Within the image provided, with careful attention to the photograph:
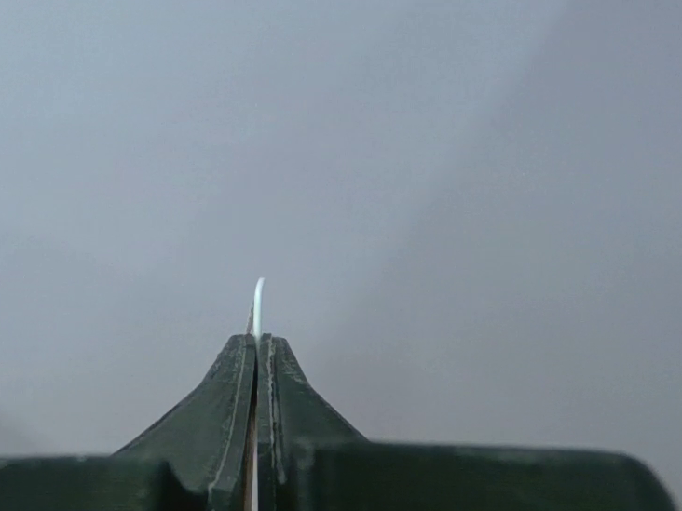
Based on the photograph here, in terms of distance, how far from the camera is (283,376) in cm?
11.3

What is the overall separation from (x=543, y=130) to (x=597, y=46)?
7.1 cm

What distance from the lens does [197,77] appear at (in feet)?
1.707

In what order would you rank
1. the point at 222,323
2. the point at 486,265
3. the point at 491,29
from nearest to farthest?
the point at 491,29 < the point at 486,265 < the point at 222,323

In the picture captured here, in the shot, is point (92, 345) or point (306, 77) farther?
point (92, 345)

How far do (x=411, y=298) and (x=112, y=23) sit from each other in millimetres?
367

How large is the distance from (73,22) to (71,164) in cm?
12.8

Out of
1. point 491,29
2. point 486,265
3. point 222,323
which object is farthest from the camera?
point 222,323

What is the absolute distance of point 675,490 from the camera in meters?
0.656

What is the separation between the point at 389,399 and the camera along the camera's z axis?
24.88 inches

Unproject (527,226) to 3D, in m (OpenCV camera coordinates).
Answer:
(0.160, -0.024, 0.555)

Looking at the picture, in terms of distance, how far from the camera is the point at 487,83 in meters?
0.510

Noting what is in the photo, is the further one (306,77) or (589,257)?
(589,257)

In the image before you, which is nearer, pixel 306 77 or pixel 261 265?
pixel 306 77

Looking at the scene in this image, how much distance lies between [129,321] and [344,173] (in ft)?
0.905

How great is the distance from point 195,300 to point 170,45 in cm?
24.5

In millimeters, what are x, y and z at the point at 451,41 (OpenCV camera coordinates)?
(85, -169, 499)

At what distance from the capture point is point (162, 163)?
55.0cm

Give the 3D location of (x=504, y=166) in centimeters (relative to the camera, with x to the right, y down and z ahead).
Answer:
(13.5, -7.5, 53.5)

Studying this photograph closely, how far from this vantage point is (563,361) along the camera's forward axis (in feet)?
1.984

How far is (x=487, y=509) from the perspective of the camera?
3.3 cm

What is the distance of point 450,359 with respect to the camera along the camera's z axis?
0.610 metres

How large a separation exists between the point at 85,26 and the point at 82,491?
0.563 m
